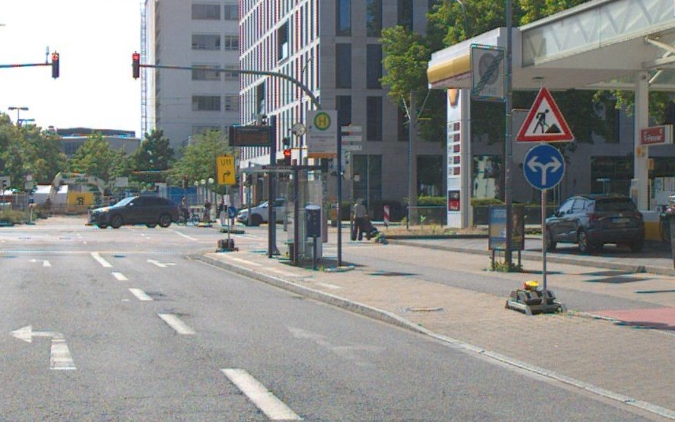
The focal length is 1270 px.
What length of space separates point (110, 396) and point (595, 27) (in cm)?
2331

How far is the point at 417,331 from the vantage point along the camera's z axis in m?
16.7

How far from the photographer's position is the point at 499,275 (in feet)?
84.3

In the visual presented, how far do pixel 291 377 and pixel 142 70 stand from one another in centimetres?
3493

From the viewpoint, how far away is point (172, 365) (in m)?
12.5

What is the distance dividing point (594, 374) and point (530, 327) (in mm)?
3973

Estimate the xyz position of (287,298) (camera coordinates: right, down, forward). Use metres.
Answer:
(-0.88, 1.50, 22.73)

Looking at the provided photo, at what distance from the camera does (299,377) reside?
1183cm

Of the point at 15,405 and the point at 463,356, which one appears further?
the point at 463,356

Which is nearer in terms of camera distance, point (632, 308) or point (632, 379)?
point (632, 379)

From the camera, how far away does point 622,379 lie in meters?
11.9

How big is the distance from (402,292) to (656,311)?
5.71 m

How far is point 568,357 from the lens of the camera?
13499 mm

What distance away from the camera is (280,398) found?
34.0 feet

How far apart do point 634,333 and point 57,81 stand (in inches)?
1332

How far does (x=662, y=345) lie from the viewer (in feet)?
45.6

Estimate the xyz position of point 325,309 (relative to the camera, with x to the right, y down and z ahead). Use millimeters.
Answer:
(-184, 1492, 20341)

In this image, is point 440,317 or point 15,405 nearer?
point 15,405

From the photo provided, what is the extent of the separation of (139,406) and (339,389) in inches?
74.8

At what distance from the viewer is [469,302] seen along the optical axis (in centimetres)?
1957

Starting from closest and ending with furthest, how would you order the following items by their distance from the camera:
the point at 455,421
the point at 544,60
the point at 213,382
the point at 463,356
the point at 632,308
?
1. the point at 455,421
2. the point at 213,382
3. the point at 463,356
4. the point at 632,308
5. the point at 544,60

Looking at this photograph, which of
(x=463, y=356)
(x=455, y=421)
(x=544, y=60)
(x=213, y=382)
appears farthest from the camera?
(x=544, y=60)

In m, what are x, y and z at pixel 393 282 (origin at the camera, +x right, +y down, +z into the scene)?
(1.08, 1.31, 24.55)
